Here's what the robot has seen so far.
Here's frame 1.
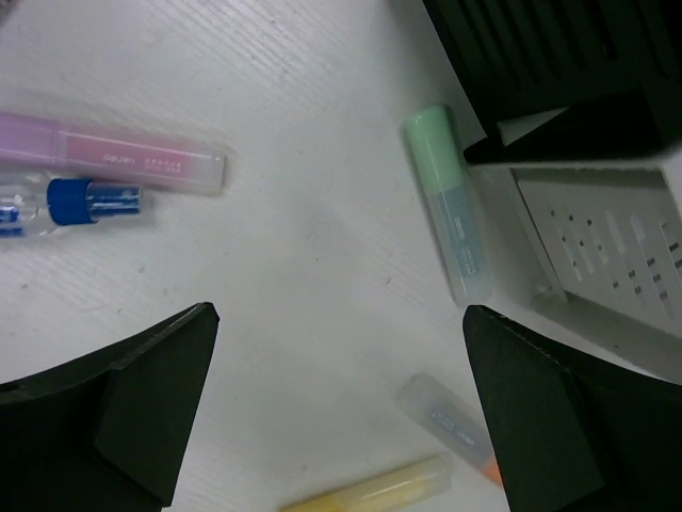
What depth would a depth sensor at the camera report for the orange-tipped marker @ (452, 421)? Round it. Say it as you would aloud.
Twenty-seven centimetres.
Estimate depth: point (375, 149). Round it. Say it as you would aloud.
Twenty-three centimetres.
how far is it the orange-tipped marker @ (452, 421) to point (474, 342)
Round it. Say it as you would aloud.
Sixteen centimetres.
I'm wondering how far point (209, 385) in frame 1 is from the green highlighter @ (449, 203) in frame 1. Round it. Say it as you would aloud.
Seventeen centimetres.
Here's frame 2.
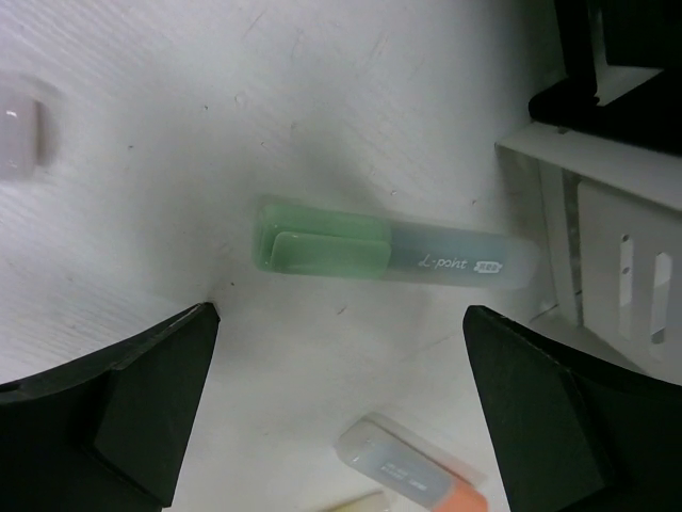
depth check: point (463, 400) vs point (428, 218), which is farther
Point (463, 400).
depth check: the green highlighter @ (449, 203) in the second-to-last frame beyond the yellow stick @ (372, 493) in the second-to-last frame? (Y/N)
N.
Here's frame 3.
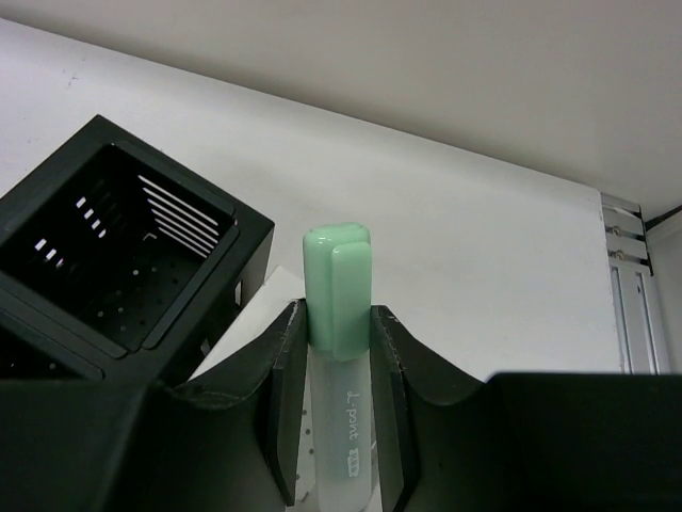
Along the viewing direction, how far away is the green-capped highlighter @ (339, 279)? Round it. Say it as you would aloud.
Thirteen centimetres.
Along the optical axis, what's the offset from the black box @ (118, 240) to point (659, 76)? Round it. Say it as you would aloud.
Six centimetres.
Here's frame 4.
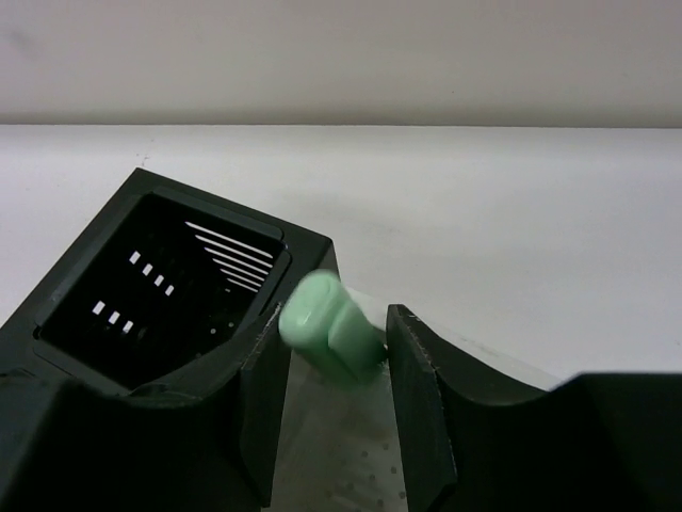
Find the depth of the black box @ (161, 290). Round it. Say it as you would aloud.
Twenty-two centimetres.
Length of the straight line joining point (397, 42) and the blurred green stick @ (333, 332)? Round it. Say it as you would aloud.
Twenty-six centimetres.
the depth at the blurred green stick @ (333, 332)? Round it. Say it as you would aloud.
Twelve centimetres.
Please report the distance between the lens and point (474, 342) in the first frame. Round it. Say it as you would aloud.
Fourteen centimetres.
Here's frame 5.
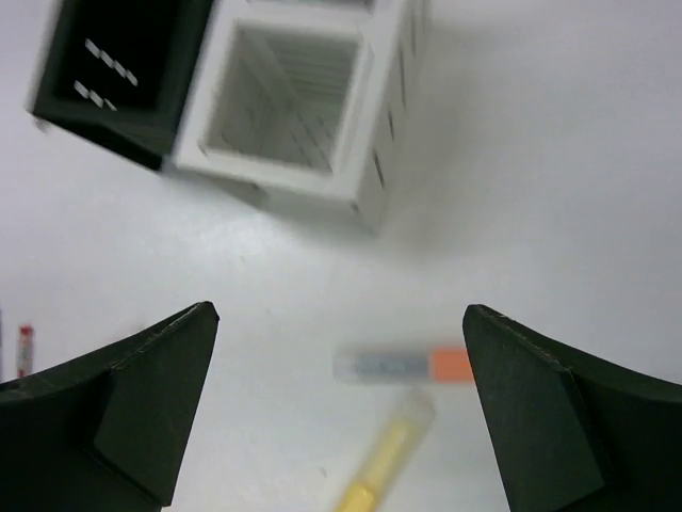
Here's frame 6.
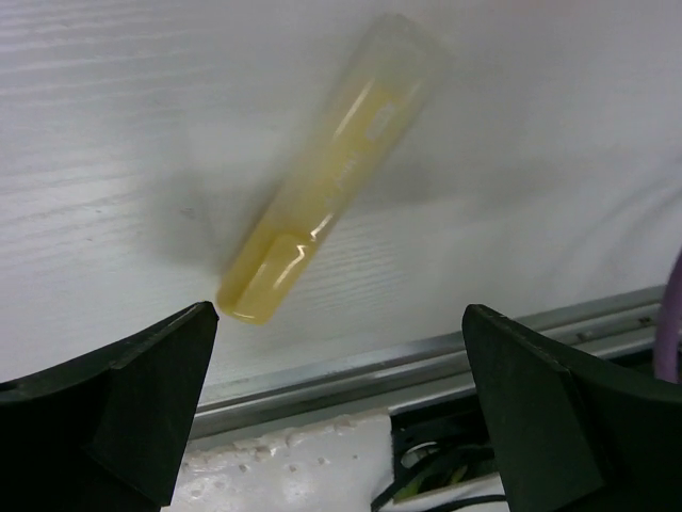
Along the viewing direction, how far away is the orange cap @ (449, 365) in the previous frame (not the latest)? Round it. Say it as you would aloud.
Thirty centimetres.
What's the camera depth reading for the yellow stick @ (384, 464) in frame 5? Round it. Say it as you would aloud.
Thirty-one centimetres.
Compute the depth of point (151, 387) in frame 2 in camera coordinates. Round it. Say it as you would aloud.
Ten centimetres.
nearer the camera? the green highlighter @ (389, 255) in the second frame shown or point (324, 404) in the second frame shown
The green highlighter @ (389, 255) in the second frame shown.
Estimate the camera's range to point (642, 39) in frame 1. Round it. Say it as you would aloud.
Twelve centimetres.
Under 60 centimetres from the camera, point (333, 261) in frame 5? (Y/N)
Y.
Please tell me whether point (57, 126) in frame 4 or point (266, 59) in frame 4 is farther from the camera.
Point (57, 126) in frame 4.
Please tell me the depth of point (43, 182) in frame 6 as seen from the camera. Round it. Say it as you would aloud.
Twelve centimetres.
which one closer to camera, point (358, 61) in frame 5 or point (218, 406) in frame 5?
Point (358, 61) in frame 5.
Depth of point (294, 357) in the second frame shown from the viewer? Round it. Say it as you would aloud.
Seventeen centimetres.
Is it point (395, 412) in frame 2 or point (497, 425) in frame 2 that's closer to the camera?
Point (497, 425) in frame 2.
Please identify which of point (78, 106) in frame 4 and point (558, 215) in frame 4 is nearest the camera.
Point (558, 215) in frame 4.
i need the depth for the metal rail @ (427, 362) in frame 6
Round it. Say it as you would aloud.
Twenty-two centimetres.
